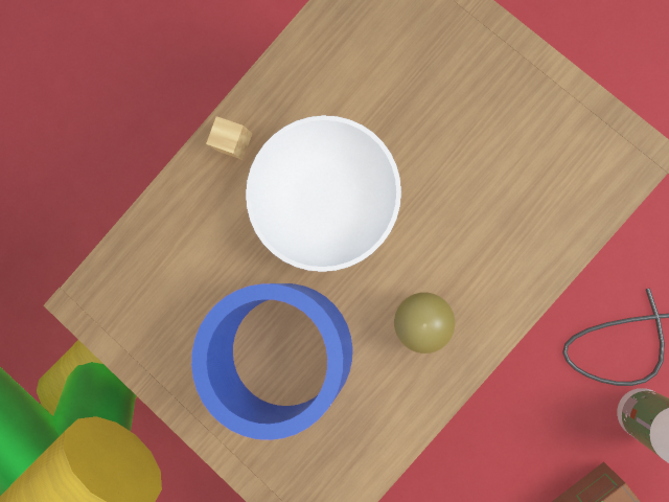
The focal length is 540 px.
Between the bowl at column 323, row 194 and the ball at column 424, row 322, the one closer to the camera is the ball.
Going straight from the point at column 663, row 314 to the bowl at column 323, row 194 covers 48.5 centimeters.
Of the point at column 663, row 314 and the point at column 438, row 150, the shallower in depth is the point at column 438, row 150.
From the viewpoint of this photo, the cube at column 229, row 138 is 37.8 centimeters away.
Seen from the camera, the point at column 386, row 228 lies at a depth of 35.0 centimeters.
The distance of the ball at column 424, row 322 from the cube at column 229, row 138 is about 18.2 centimeters.
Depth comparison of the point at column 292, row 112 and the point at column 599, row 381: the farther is the point at column 599, row 381.
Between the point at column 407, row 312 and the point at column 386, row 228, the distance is 5.6 centimeters.
